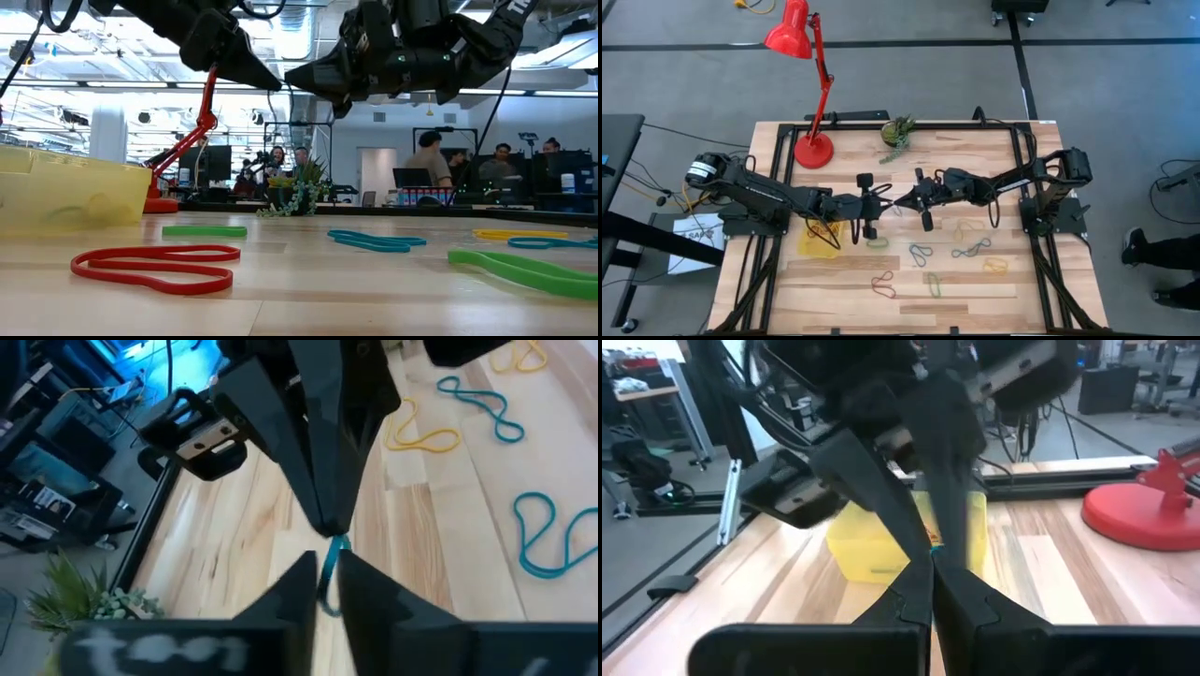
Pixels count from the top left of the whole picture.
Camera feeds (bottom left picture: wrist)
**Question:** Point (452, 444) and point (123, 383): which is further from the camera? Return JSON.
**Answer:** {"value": "point (123, 383)"}

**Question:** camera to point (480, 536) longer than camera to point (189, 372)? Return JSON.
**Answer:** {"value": false}

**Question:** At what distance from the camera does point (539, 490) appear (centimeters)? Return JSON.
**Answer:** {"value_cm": 25.4}

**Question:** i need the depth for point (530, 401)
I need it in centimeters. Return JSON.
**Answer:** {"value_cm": 30.9}

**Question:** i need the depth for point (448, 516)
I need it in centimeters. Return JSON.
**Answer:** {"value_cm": 27.8}

